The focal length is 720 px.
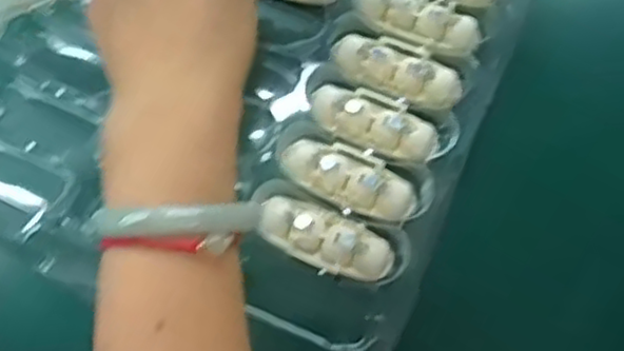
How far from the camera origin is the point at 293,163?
0.341m

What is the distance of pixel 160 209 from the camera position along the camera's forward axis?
23.9 centimetres

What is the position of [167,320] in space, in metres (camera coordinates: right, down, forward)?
(-0.047, 0.047, 0.235)

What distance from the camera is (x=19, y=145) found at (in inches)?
13.82

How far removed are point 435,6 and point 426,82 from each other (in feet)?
0.141

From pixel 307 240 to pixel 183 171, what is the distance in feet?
0.338

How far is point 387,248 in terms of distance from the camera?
33.2 cm

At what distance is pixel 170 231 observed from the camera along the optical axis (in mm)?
237

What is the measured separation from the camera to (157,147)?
24.4 cm

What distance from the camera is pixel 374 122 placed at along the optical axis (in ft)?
1.139

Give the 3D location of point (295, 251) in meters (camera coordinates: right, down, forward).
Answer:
(-0.008, 0.034, 0.333)

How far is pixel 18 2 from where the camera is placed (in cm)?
36.6

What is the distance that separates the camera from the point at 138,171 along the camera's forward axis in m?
0.242

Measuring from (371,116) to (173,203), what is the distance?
5.38 inches

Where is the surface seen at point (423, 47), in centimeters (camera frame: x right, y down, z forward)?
(5.6, -6.5, 36.2)
